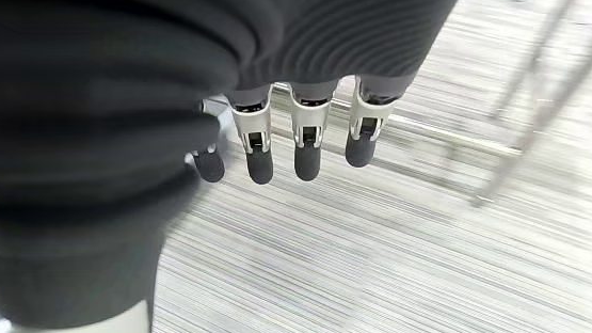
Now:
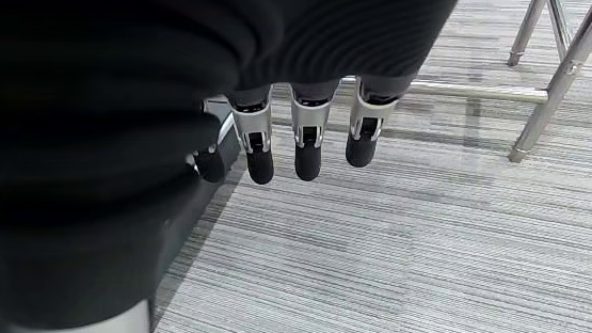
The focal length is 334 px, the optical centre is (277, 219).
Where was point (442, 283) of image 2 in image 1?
[388, 305]
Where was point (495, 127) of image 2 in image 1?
[464, 172]
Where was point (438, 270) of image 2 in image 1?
[387, 293]
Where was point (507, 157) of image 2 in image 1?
[469, 201]
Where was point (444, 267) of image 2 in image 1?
[392, 291]
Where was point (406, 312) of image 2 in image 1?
[350, 326]
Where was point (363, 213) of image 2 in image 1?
[331, 230]
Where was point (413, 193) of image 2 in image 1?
[380, 219]
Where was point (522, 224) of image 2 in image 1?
[469, 264]
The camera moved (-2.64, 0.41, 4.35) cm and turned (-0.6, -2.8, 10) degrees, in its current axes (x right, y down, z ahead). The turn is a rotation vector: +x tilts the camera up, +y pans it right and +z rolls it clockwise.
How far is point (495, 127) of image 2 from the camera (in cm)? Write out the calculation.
In image 1: (464, 172)
Lens distortion: small
Corrected for the turn = (464, 172) rotated by (0.6, 2.8, -10) degrees = (475, 133)
Parallax in x = 475 − 495 = -20 px
Pixels from centre = 475 − 277 = 198 px
Depth = (focal length × move right − pixels from centre × move ahead) / parallax = (334 × (-2.64) − 198 × 4.35) / (-20) = (-881.76 − 861.3) / (-20) = -1743.06 / (-20) = 87.2 cm
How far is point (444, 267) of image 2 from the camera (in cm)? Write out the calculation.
In image 1: (392, 291)
Lens distortion: small
Corrected for the turn = (392, 291) rotated by (0.6, 2.8, -10) degrees = (421, 266)
Parallax in x = 421 − 444 = -23 px
Pixels from centre = 421 − 277 = 144 px
Depth = (focal length × move right − pixels from centre × move ahead) / parallax = (334 × (-2.64) − 144 × 4.35) / (-23) = (-881.76 − 626.4) / (-23) = -1508.16 / (-23) = 65.6 cm
